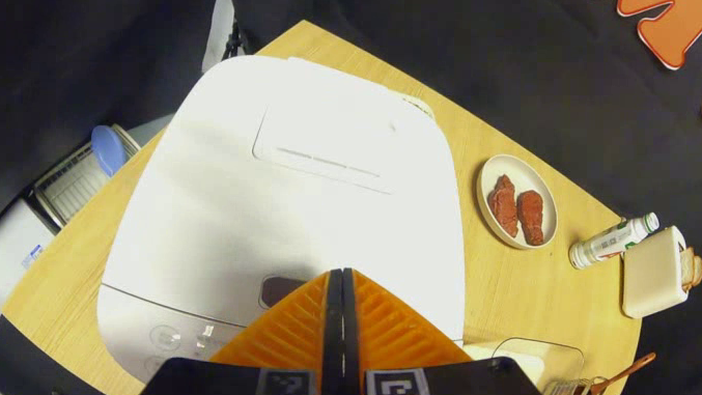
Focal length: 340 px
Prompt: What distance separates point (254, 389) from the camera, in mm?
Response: Depth: 66mm.

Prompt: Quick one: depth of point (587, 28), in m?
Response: Roughly 0.458m from the viewpoint.

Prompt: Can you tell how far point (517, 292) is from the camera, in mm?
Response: The depth is 476mm.

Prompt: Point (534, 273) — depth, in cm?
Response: Roughly 51.0cm from the viewpoint.

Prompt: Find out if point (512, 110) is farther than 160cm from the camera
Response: no

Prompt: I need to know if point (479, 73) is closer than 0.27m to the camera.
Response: no

